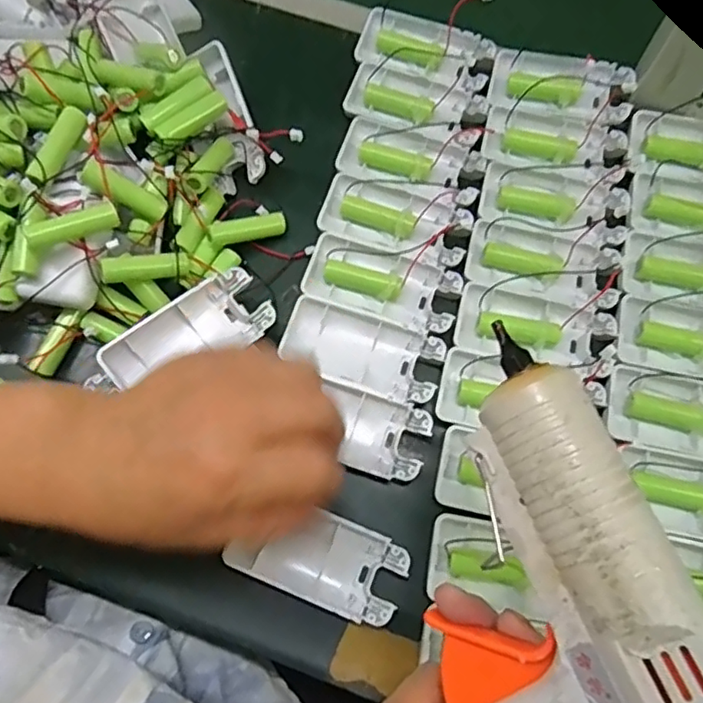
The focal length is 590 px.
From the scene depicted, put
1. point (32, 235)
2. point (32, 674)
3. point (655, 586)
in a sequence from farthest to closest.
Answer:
point (32, 235)
point (32, 674)
point (655, 586)

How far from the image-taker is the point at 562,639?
0.673 ft

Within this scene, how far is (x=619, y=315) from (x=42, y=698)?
0.347 m

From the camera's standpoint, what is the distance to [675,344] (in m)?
0.357

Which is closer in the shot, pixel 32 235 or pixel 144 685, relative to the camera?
pixel 144 685

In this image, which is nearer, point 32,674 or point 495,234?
point 32,674

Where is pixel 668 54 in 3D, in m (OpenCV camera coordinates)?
(0.199, -0.187, 0.373)

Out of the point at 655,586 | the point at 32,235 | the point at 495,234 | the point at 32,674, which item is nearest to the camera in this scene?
the point at 655,586

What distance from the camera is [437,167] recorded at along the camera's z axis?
393 mm

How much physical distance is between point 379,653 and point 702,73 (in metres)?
0.396

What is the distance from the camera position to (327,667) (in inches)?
12.33

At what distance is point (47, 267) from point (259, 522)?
0.656ft

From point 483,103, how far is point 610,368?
19.9cm

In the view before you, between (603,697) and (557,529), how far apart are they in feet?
0.182

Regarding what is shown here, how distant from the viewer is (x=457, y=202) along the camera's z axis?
15.14 inches

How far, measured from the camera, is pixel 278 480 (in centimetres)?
24.4

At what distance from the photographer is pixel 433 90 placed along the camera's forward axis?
1.357 feet

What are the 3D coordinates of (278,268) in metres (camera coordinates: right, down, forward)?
(-0.048, -0.054, 0.386)

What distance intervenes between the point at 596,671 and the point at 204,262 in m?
0.298

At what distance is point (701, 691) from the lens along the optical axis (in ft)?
0.602

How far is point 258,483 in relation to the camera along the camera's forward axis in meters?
0.241

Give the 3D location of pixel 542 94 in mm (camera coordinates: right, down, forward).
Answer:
(131, -177, 408)

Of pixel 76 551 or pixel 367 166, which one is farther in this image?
pixel 367 166
